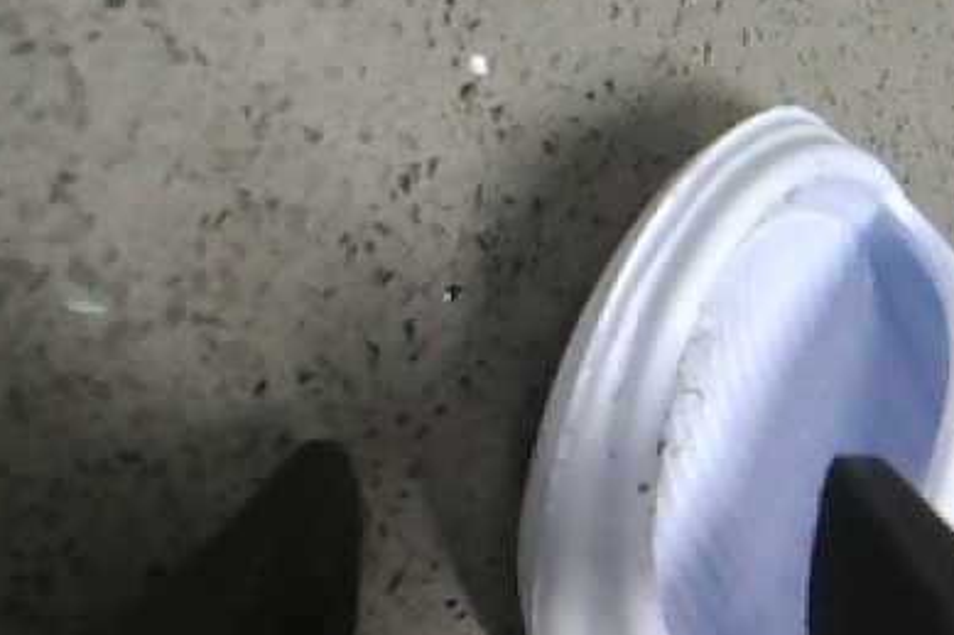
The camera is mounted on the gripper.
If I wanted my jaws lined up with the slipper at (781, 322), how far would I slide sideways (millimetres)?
right by 26 mm
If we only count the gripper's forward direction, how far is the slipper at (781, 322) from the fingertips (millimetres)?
53 mm
